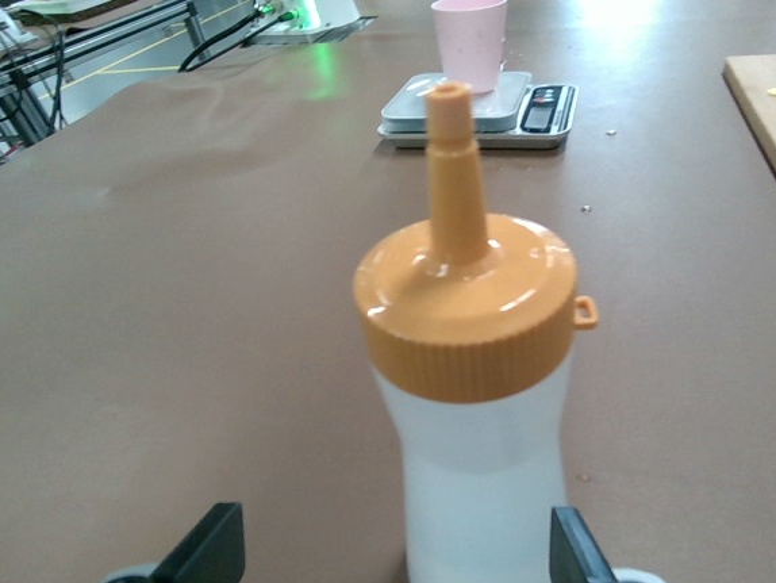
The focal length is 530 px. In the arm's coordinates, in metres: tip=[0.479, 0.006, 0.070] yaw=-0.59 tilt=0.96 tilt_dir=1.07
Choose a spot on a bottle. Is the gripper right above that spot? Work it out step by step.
Bottle: pixel (469, 310)
Spot straight below the gripper: (416, 562)
Offset right in the image ≈ 0.029 m
Offset up in the image ≈ 0.000 m
Image right, in the arm's axes = (cos(yaw), sin(yaw)) = (cos(-0.59), sin(-0.59)) = (0.831, -0.556)
Image up, in the arm's axes = (-sin(yaw), cos(yaw)) = (0.556, 0.831)
Move = offset right · image right + offset up · image up = 0.029 · (0.831, -0.556) + 0.000 · (0.556, 0.831) = (0.024, -0.016) m
New position = tip + move = (0.479, 0.006) + (0.024, -0.016) = (0.503, -0.010) m
Distance to move = √(0.024² + (-0.016)²) = 0.029 m
Lined up (within 0.02 m)? 0.029 ≥ 0.02, so no
